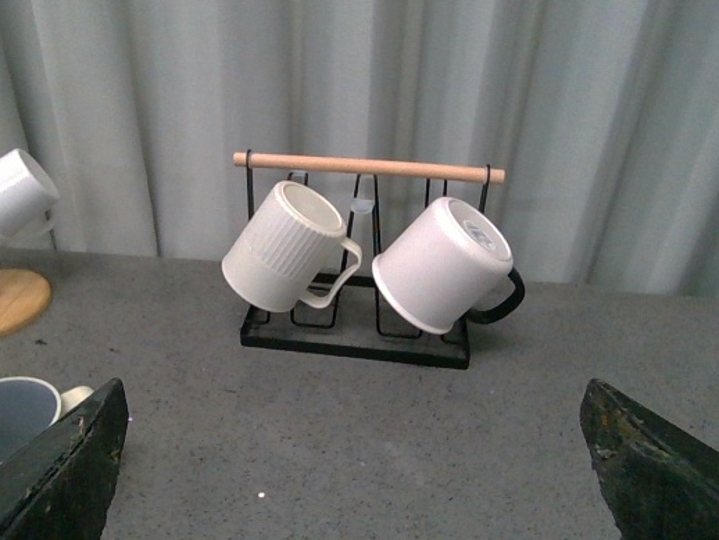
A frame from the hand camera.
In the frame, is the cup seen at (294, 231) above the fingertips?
yes
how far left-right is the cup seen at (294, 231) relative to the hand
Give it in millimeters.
12 left
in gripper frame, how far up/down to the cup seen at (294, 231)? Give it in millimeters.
138 down
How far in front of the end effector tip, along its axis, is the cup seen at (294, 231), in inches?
13.6
